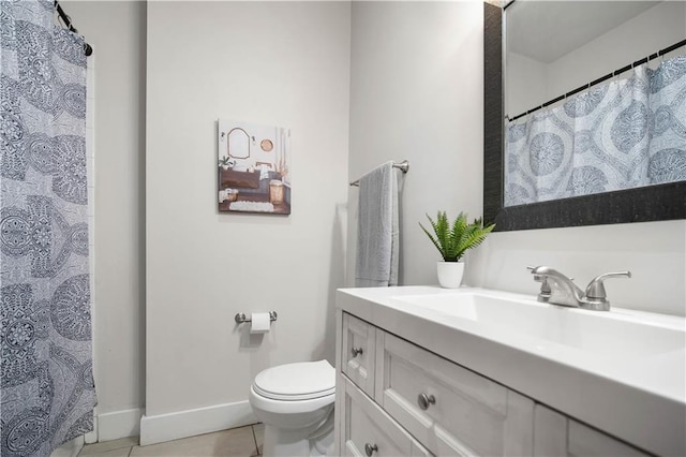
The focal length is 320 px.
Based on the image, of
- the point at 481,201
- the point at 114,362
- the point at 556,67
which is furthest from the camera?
the point at 114,362

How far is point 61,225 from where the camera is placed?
4.36ft

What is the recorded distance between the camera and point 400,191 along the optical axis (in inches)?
61.1

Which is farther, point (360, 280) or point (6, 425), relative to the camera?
point (360, 280)

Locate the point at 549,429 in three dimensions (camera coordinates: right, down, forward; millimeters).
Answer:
(245, 238, 374)

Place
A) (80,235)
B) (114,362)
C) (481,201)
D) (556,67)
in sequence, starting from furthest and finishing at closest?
(114,362), (80,235), (481,201), (556,67)

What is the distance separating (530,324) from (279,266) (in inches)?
57.0

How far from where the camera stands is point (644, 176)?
0.69 m

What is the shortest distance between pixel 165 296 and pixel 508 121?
1798 mm

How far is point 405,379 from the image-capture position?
0.66 m

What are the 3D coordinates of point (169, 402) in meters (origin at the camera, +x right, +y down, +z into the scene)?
(-0.93, 0.94, 1.69)

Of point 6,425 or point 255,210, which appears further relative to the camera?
point 255,210

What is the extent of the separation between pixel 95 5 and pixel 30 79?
0.93 m

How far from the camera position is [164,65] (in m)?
1.73

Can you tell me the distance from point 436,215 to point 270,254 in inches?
41.8

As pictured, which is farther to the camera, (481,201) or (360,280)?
(360,280)

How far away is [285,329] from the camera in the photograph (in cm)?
194

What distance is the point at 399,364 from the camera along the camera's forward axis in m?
0.68

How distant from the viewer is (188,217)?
5.79 ft

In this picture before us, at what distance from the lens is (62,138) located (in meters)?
1.37

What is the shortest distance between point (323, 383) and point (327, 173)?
1268mm

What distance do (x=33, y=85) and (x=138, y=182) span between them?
0.69 meters

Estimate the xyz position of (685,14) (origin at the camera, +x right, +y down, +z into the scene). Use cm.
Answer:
(71, -44, 65)
